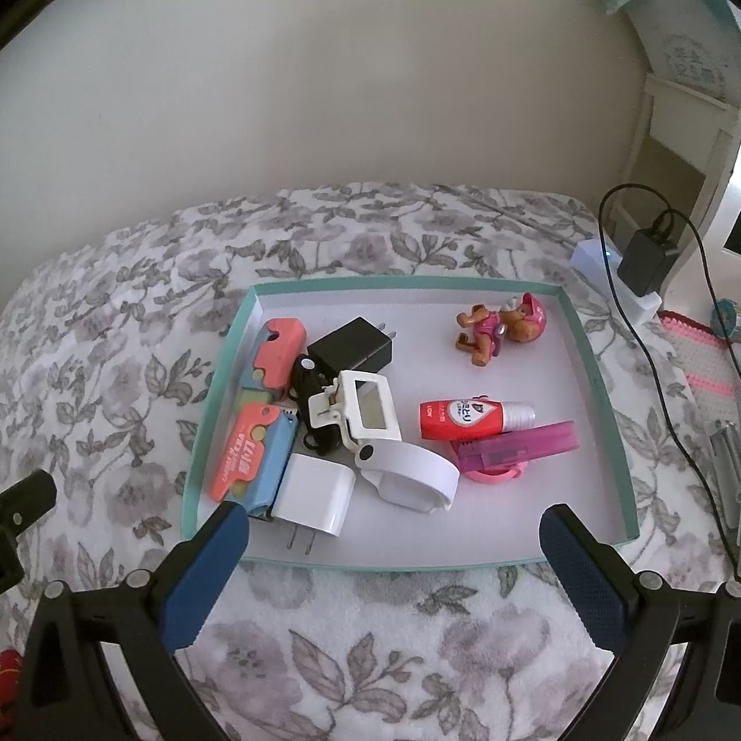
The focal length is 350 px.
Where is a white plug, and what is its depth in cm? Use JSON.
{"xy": [317, 493], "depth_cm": 19.8}
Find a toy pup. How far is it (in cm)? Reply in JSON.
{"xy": [499, 331], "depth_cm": 25.8}
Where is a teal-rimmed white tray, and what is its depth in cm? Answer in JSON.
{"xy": [602, 401], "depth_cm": 23.2}
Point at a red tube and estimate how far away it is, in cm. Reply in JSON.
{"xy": [468, 419], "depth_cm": 20.9}
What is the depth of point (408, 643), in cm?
17.4
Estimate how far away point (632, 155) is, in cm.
37.9
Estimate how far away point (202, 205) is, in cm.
47.4
